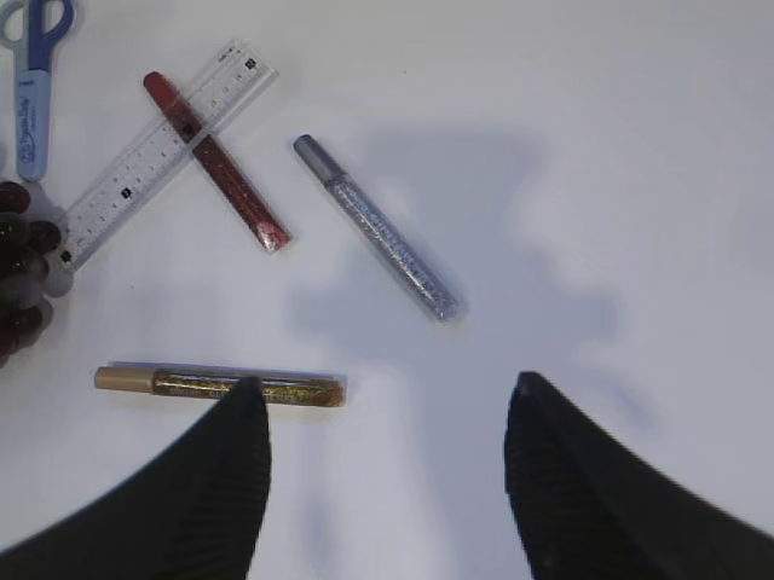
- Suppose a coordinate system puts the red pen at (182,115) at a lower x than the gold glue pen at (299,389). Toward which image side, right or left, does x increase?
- right
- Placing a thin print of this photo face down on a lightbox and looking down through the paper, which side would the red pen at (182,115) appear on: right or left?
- right
